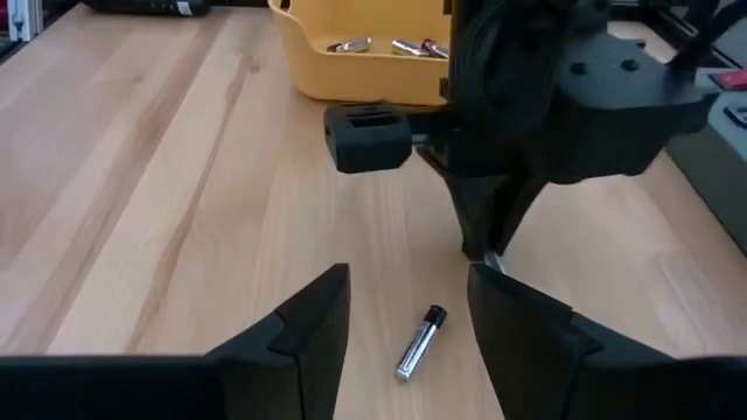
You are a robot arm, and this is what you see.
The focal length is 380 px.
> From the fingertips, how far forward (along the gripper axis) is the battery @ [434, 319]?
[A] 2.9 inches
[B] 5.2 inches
[A] 2.9 inches
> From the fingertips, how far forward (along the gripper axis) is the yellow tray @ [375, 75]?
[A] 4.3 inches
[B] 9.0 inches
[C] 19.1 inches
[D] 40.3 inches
[B] 9.0 inches
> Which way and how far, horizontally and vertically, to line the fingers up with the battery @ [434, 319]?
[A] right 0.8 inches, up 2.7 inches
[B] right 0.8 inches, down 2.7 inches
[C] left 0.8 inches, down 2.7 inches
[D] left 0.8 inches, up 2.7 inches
[B] right 0.8 inches, down 2.7 inches
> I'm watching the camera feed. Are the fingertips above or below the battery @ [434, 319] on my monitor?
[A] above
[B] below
[A] above
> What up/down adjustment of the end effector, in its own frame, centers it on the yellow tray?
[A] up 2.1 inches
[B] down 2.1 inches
[A] up 2.1 inches
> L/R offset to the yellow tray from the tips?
left 0.5 inches
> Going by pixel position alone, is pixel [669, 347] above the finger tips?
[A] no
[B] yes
[A] no
